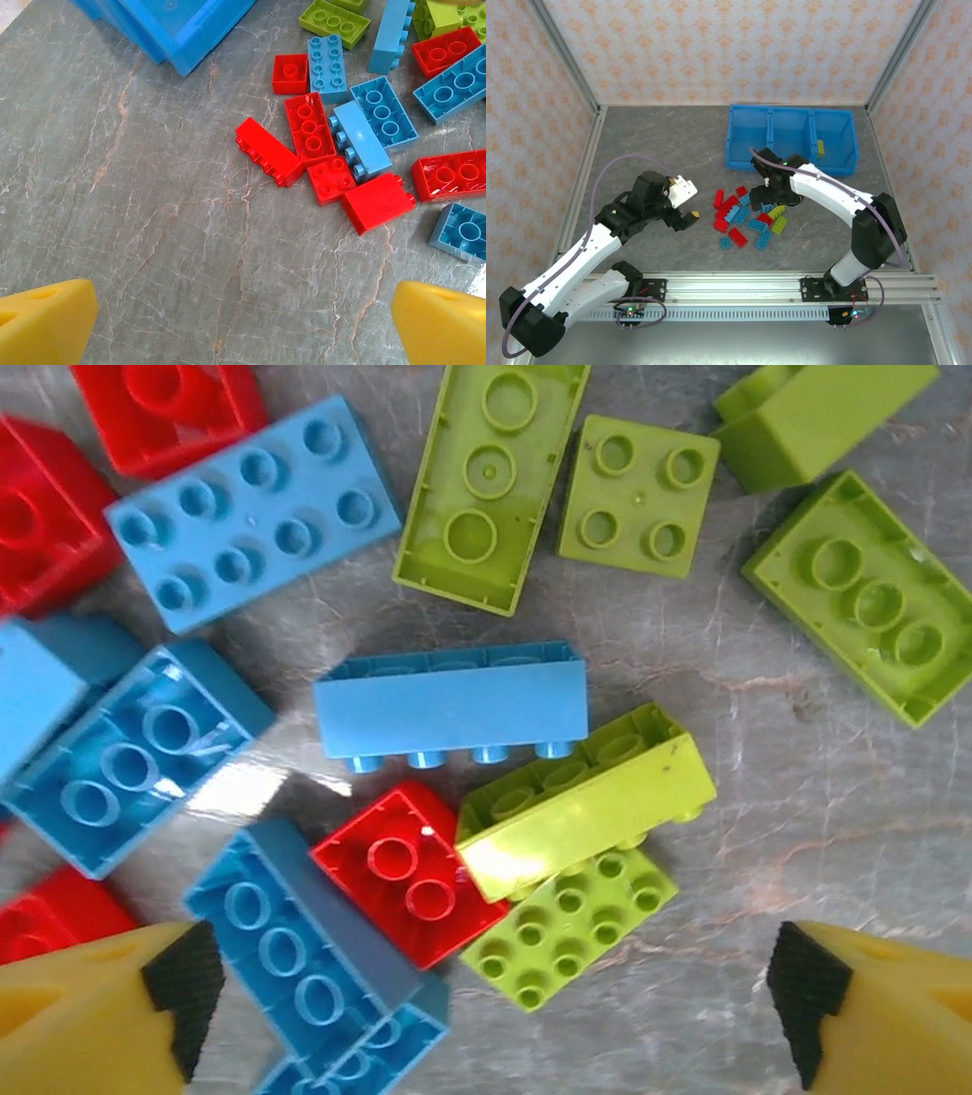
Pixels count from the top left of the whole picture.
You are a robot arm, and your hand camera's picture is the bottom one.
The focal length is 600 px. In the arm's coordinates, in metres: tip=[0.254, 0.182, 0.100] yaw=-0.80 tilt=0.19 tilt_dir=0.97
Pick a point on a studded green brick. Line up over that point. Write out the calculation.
Studded green brick: pixel (570, 928)
Where the gripper would land: (503, 781)
Error right in the image ~ 0.020 m
Error up in the image ~ -0.049 m
Image right, in the arm's axes = (cos(yaw), sin(yaw)) = (cos(-0.80), sin(-0.80)) = (0.697, -0.717)
Image up, in the arm's axes = (-sin(yaw), cos(yaw)) = (0.717, 0.697)
Move = error right * image right + error up * image up = 0.020 * (0.697, -0.717) + (-0.049) * (0.717, 0.697) = (-0.021, -0.048) m
Goal = tip + move = (0.254, 0.182) + (-0.021, -0.048) = (0.233, 0.134) m
Distance to move = sqrt((-0.021)**2 + (-0.048)**2) = 0.052 m
Lined up before moving (within 0.02 m)? 0.052 >= 0.02, so no
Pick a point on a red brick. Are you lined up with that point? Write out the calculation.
Red brick: pixel (403, 875)
Where the gripper would land: (503, 781)
Error right in the image ~ -0.027 m
Error up in the image ~ -0.024 m
Image right, in the arm's axes = (cos(yaw), sin(yaw)) = (cos(-0.80), sin(-0.80)) = (0.697, -0.717)
Image up, in the arm's axes = (-sin(yaw), cos(yaw)) = (0.717, 0.697)
Move = error right * image right + error up * image up = -0.027 * (0.697, -0.717) + (-0.024) * (0.717, 0.697) = (-0.036, 0.003) m
Goal = tip + move = (0.254, 0.182) + (-0.036, 0.003) = (0.218, 0.185) m
Distance to move = sqrt((-0.036)**2 + 0.003**2) = 0.036 m
Lined up (within 0.02 m)? 0.036 >= 0.02, so no
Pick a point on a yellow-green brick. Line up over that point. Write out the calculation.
Yellow-green brick: pixel (585, 799)
Where the gripper would land: (503, 781)
Error right in the image ~ 0.020 m
Error up in the image ~ 0.003 m
Image right, in the arm's axes = (cos(yaw), sin(yaw)) = (cos(-0.80), sin(-0.80)) = (0.697, -0.717)
Image up, in the arm's axes = (-sin(yaw), cos(yaw)) = (0.717, 0.697)
Move = error right * image right + error up * image up = 0.020 * (0.697, -0.717) + 0.003 * (0.717, 0.697) = (0.016, -0.012) m
Goal = tip + move = (0.254, 0.182) + (0.016, -0.012) = (0.270, 0.170) m
Distance to move = sqrt(0.016**2 + (-0.012)**2) = 0.02000 m
Lined up before moving (within 0.02 m)? 0.02000 >= 0.02, so no
